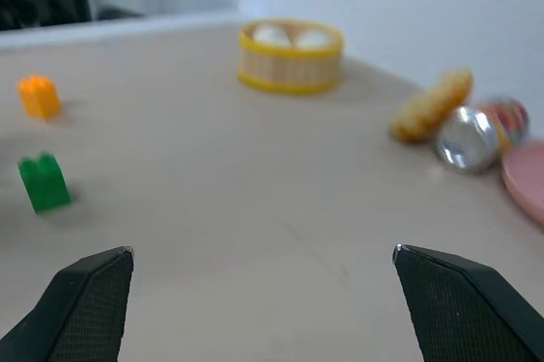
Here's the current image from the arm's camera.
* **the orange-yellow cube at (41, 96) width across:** 43 mm
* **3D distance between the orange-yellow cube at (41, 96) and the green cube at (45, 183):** 192 mm
